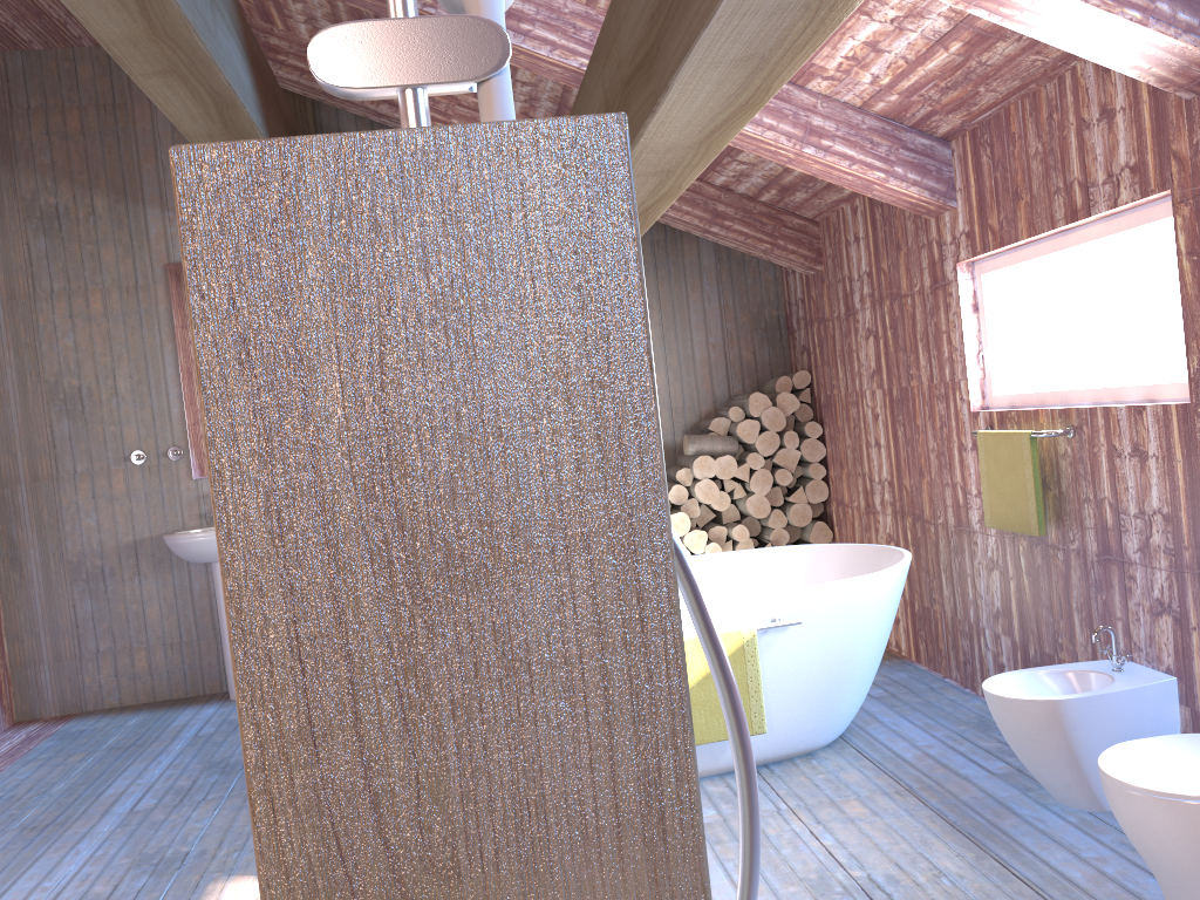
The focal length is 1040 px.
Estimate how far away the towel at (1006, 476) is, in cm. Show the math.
Edge pixels: (1006, 430), (1015, 532)
True span ≈ 36.2 cm
Apparent span = √((1015 - 1006)² + (532 - 430)²) = 102 px
Depth = focal length × true span / apparent span = 1040 × 36.2 / 102 = 369.1 cm
